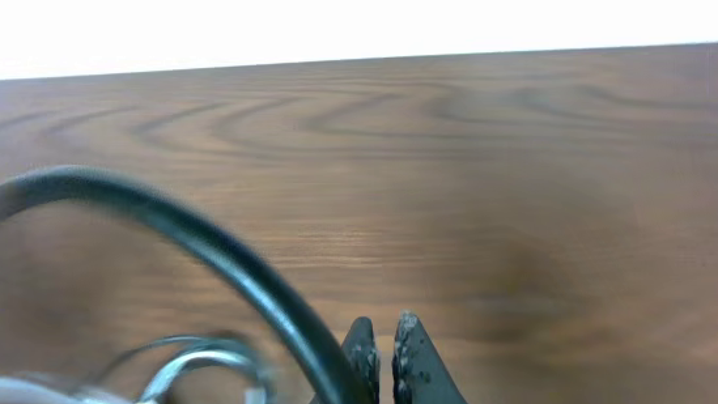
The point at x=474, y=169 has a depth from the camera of 0.407 metres.
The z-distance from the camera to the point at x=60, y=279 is 0.397 metres.
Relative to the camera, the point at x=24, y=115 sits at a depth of 0.528 metres.
